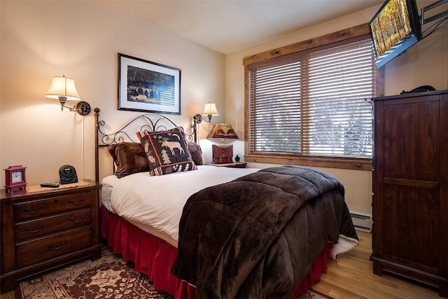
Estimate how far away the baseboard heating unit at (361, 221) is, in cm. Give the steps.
Edges: (352, 222), (372, 222)
Real size ≈ 24.4 cm
Size in the image = 372 − 352 = 20 px
Focal length ≈ 230 px
Distance from the camera = focal length × real size / size in the image = 230 × 24.4 / 20 = 280.6 cm
